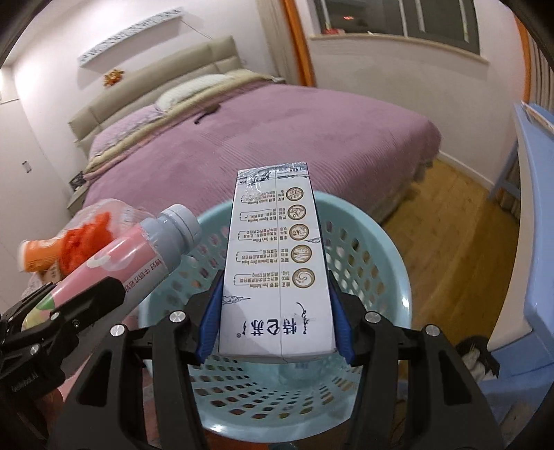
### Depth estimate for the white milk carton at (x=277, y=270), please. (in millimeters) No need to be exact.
103 millimetres

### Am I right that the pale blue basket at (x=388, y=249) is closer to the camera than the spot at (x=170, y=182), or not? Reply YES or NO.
YES

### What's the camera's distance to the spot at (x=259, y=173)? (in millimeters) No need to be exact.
150 millimetres

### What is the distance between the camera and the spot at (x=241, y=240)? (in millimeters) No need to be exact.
118 millimetres

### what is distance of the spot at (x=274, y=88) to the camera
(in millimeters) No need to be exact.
1387 millimetres

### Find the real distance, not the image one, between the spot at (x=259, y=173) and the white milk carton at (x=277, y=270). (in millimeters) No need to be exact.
76 millimetres

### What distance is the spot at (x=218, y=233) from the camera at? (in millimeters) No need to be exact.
272 millimetres

